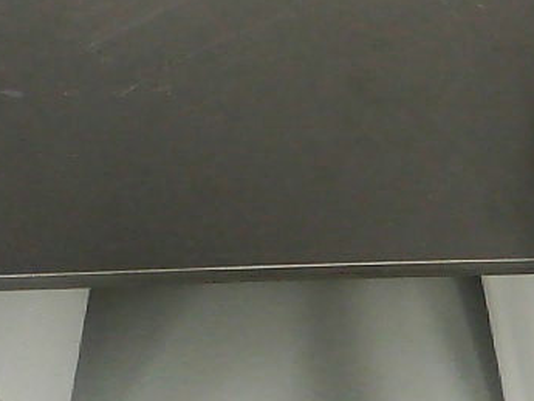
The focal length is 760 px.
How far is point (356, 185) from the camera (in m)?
0.607
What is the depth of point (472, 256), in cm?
56.7
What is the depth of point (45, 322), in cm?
103.1
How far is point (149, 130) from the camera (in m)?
0.642
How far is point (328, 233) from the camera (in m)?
0.583
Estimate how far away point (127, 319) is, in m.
1.345
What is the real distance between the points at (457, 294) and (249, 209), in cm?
86.2
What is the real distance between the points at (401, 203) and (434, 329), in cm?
81.1
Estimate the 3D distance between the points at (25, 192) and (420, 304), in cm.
89.9
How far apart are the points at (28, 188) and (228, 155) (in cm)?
16.0
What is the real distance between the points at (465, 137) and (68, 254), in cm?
32.6
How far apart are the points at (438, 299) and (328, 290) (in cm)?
19.7
